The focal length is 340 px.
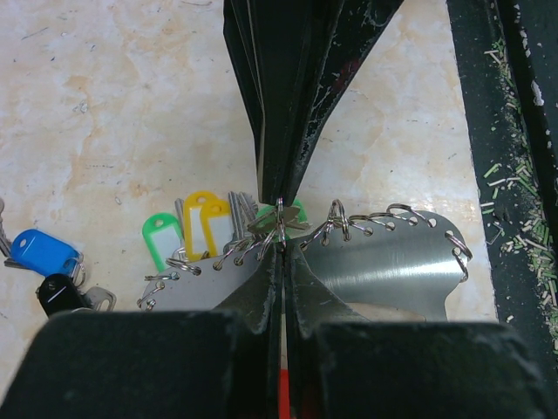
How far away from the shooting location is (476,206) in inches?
7.49

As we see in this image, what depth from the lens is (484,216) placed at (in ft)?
0.67

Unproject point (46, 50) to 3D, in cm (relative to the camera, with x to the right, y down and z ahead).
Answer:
(-19.5, -13.2, 27.8)

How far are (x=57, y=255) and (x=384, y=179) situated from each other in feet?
0.67

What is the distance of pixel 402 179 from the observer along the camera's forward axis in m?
0.20

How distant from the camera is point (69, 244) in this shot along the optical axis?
0.21 metres

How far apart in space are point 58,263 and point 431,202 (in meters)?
0.22

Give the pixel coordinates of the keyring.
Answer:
(336, 212)

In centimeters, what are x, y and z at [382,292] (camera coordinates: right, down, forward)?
(4.4, 3.7, 15.0)

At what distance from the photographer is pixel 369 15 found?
8.9 centimetres

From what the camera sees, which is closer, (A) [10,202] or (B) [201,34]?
(A) [10,202]

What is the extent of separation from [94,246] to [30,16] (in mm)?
233

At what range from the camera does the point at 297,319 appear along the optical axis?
74mm

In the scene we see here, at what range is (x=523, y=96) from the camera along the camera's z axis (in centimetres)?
22.0

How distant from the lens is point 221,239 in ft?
0.65

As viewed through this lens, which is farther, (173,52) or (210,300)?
(173,52)

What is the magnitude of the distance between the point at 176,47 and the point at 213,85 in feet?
0.17

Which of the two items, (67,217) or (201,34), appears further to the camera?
(201,34)
